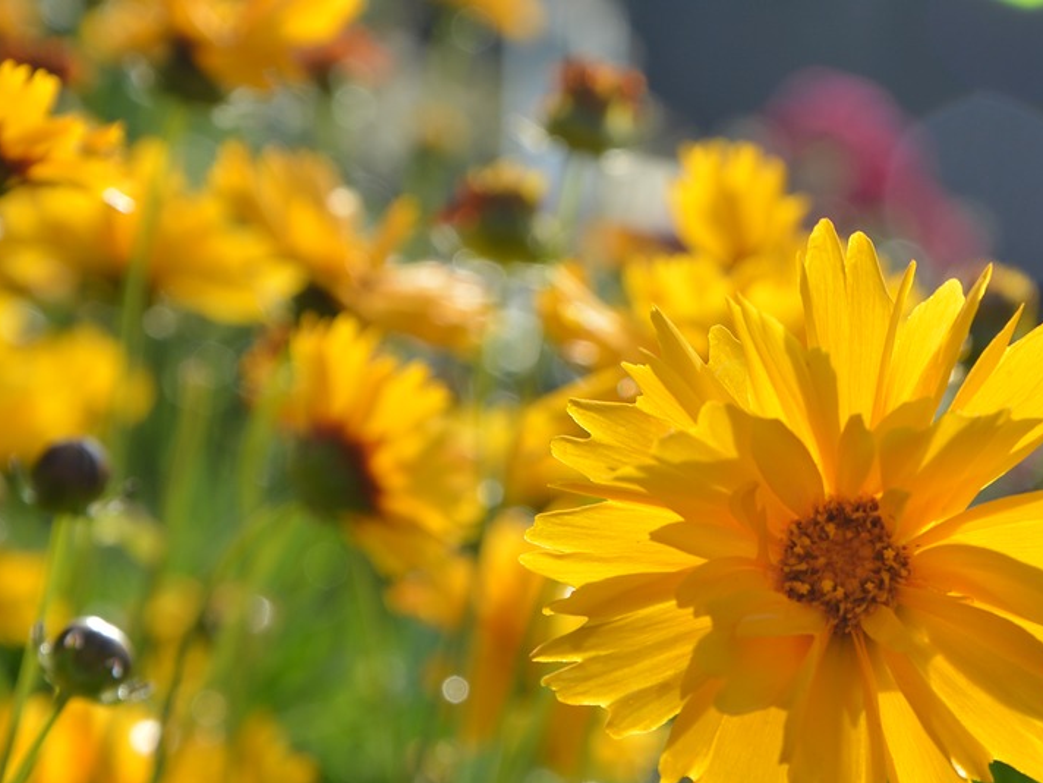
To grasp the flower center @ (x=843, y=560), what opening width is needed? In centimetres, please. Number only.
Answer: 1.1
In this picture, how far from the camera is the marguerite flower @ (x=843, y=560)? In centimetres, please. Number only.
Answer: 23.3
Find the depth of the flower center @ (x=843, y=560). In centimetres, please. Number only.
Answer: 23.3
